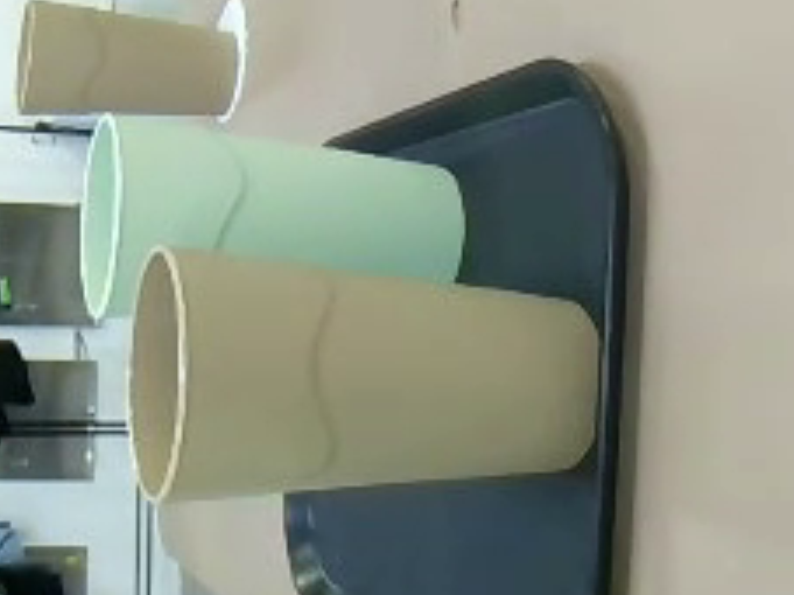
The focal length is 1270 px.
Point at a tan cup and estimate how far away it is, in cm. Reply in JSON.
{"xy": [281, 376], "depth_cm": 39.1}
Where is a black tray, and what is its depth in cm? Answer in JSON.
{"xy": [466, 582], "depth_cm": 55.3}
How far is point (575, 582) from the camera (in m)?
0.468
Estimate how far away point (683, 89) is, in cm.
40.8
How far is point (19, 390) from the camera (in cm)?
411.7
